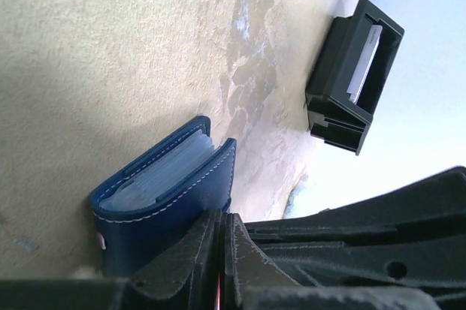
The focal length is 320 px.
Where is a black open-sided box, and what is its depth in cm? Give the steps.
Position in the image: (340, 118)
Edges: (324, 142), (375, 6)
Apparent size = √((375 - 324)² + (142 - 6)²) = 145 px
Physical size ≈ 18.3 cm
Depth = focal length · physical size / apparent size = 320 · 18.3 / 145 = 40.4 cm
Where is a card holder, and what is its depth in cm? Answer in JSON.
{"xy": [138, 232], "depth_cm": 11.1}
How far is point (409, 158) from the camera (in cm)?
70.0
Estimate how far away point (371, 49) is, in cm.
35.5
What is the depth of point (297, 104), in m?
0.353
